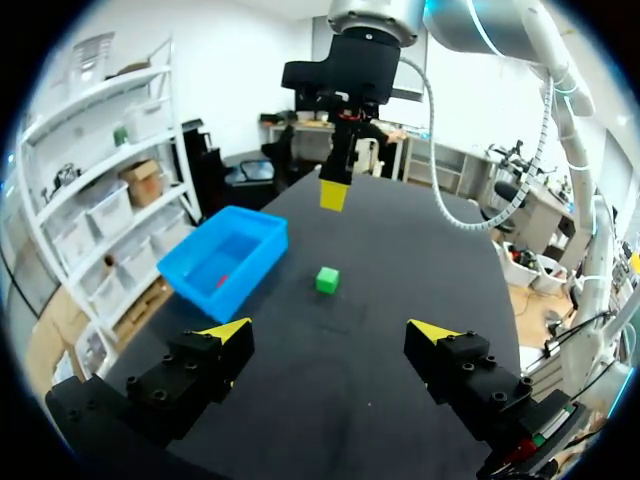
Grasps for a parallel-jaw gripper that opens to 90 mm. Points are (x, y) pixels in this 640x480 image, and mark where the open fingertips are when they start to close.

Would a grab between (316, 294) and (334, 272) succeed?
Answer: Yes

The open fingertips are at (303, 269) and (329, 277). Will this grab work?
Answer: No

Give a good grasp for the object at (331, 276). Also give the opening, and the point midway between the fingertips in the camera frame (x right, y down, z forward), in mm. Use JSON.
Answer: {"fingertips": [[313, 279], [342, 287]], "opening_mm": 53, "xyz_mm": [-2, 69, 370]}

